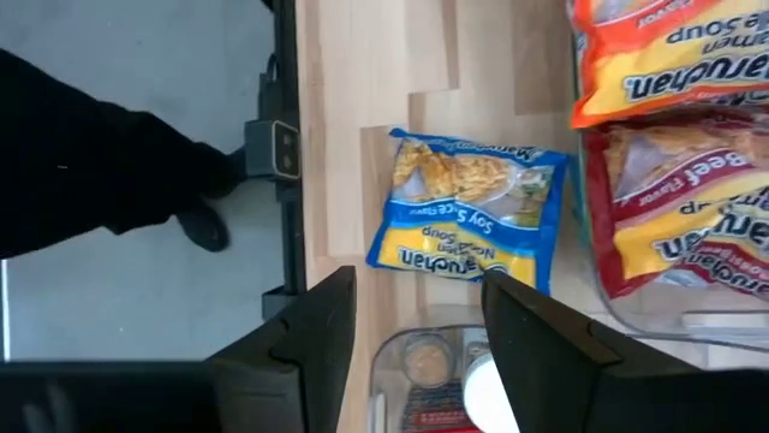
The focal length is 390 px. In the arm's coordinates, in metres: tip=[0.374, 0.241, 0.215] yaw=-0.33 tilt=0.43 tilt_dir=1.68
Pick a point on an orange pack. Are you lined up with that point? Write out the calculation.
Orange pack: at (671, 52)
Going straight down, the gripper lands at: (447, 249)
Error right in the image ≈ 0.111 m
Error up in the image ≈ 0.104 m
Image right, in the arm's axes = (cos(yaw), sin(yaw)) = (cos(-0.33), sin(-0.33)) = (0.946, -0.324)
Image up, in the arm's axes = (-sin(yaw), cos(yaw)) = (0.324, 0.946)
Move = error right × image right + error up × image up = 0.111 × (0.946, -0.324) + 0.104 × (0.324, 0.946) = (0.139, 0.062) m
Goal = tip + move = (0.374, 0.241) + (0.139, 0.062) = (0.513, 0.303) m
Distance to move = √(0.139² + 0.062²) = 0.152 m
Lined up (within 0.02 m)? 0.152 ≥ 0.02, so no
